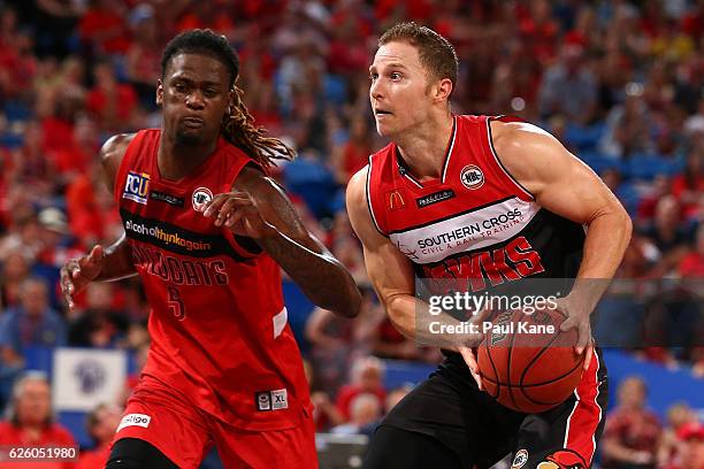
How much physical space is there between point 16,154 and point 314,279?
15349 mm

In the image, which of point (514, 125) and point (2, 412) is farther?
point (2, 412)

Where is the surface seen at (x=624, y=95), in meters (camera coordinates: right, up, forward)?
(3.35, 1.71, 29.31)

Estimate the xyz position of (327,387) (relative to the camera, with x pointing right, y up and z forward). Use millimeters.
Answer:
(-194, -1207, 18719)

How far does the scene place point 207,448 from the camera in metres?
9.22

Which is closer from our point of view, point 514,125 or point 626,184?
point 514,125

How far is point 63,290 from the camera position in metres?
9.24

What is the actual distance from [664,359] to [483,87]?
9236mm

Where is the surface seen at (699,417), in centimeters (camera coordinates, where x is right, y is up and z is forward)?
(245, -129, 1677)

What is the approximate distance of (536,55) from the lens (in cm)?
3008

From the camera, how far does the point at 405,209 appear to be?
9164mm

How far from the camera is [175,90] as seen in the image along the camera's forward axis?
8781 millimetres

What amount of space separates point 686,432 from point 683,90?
13.6 meters

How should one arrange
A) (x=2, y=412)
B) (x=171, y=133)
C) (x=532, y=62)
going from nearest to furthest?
(x=171, y=133) < (x=2, y=412) < (x=532, y=62)

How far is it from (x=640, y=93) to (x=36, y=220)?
9373 mm

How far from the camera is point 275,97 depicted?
86.3 feet

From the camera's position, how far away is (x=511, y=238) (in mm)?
9008

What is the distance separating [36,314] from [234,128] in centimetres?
962

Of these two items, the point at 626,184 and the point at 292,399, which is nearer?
the point at 292,399

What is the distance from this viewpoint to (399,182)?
30.3ft

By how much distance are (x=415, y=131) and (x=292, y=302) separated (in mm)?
11357

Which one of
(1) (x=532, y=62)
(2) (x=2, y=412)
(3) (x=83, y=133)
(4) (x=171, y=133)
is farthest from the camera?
(1) (x=532, y=62)

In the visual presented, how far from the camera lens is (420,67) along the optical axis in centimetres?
917
